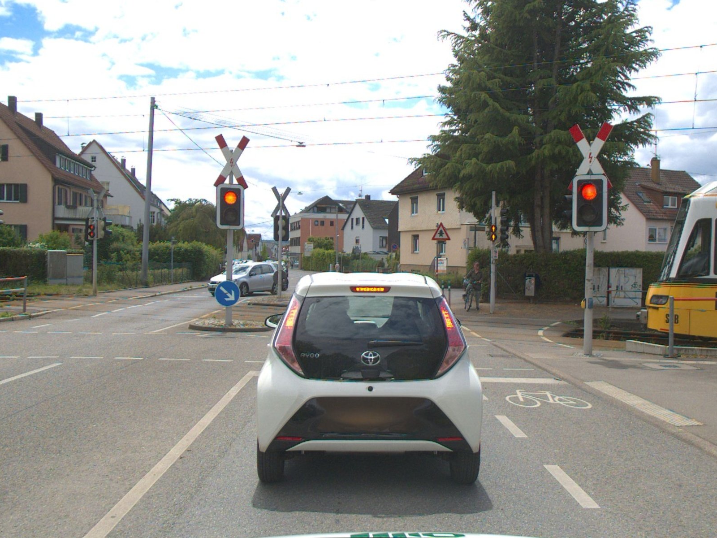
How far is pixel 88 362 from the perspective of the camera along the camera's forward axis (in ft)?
36.9

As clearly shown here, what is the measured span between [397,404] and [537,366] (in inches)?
297

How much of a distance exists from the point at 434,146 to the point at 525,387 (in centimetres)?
1928

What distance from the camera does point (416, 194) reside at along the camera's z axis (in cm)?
5585

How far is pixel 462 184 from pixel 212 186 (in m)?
13.4

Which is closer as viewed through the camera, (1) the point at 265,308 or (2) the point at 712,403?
(2) the point at 712,403

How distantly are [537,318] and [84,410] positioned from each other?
59.2 ft

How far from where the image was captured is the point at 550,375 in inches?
429

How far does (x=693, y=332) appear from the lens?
15688mm

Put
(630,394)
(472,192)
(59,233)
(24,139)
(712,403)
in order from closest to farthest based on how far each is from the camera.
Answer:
(712,403)
(630,394)
(472,192)
(59,233)
(24,139)

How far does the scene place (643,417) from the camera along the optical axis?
768cm

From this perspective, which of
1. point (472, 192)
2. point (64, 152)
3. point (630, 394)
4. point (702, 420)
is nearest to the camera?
point (702, 420)

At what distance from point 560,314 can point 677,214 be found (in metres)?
8.88

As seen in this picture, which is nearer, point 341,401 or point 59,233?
point 341,401

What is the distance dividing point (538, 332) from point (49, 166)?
45755 mm

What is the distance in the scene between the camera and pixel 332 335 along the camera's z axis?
16.6 ft

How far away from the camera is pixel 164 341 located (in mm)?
14235

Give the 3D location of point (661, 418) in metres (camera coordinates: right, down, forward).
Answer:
(3.18, 1.50, 7.57)

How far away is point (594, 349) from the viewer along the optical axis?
15.7m

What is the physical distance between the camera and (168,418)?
285 inches

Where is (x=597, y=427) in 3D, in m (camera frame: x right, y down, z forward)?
(2.37, 1.50, 7.17)

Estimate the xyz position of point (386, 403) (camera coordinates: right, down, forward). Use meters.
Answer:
(0.18, 0.86, 4.85)

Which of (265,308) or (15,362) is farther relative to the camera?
(265,308)
